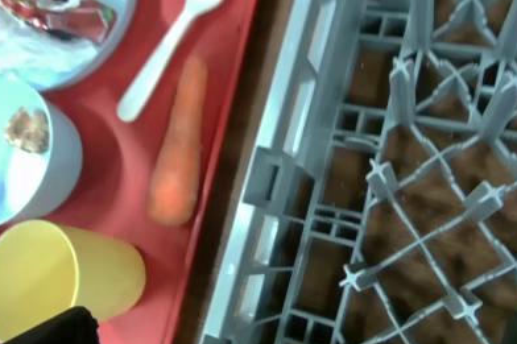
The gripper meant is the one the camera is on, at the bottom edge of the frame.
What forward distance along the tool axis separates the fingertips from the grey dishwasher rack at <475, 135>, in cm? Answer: 18.6 cm
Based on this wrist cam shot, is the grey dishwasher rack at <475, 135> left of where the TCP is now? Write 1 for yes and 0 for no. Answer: 0
